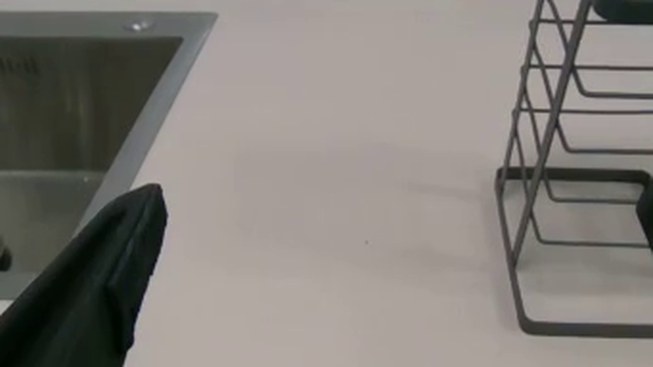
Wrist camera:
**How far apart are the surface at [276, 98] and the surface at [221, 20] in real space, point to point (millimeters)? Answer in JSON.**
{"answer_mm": 183}

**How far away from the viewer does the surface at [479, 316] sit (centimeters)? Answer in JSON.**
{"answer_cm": 35.9}

